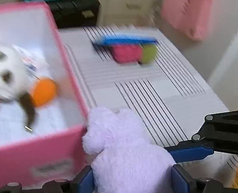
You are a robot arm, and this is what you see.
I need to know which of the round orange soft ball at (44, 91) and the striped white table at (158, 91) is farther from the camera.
the striped white table
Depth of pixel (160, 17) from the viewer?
1309 mm
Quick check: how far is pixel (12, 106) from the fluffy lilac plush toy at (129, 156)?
253 mm
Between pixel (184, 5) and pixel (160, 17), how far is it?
272 mm
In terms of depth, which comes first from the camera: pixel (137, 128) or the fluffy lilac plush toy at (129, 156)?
the fluffy lilac plush toy at (129, 156)
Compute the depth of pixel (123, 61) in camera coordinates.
457 mm
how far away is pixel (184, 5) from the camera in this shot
1049 mm
